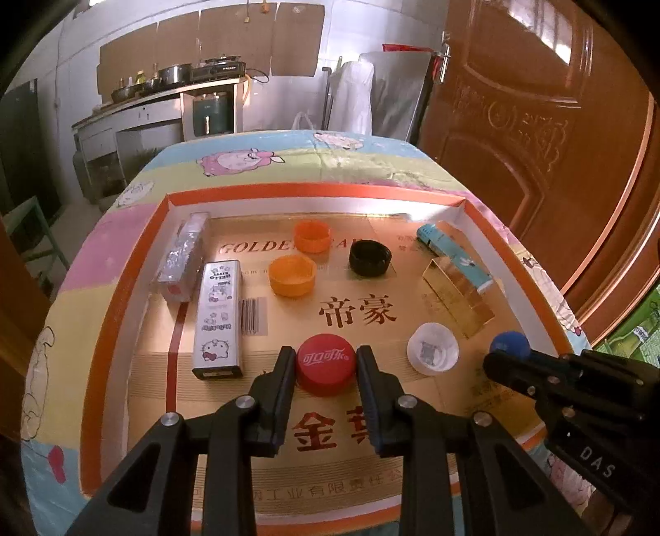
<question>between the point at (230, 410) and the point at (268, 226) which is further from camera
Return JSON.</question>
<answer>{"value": "point at (268, 226)"}</answer>
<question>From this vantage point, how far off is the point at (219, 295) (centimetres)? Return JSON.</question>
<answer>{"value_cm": 13.6}</answer>
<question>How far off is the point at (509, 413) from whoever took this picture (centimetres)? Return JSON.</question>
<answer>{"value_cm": 11.8}</answer>
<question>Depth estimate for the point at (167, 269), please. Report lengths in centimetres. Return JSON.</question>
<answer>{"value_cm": 14.0}</answer>
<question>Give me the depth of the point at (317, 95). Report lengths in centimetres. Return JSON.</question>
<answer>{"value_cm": 149.8}</answer>
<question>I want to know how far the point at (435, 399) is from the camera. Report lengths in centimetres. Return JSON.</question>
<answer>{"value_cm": 12.4}</answer>
